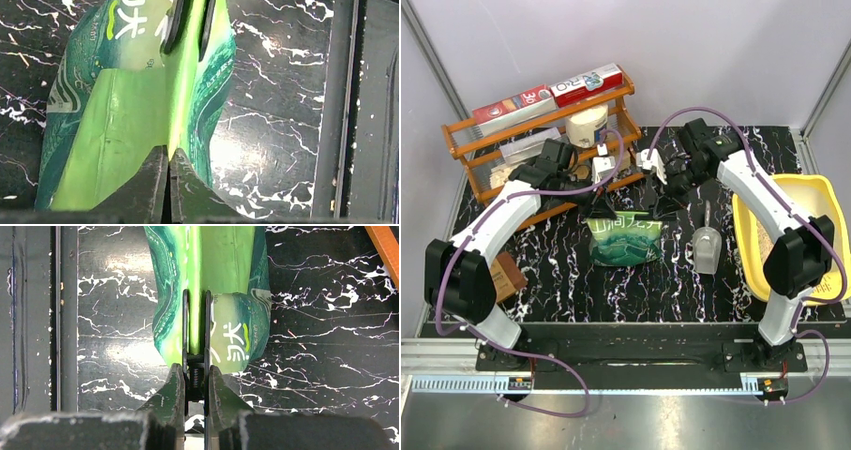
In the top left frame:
How much reach is still needed along the approach axis to get level with the clip at column 185, row 8 in centimetres? A rough figure will do. Say it as you would aloud.
=> Five centimetres
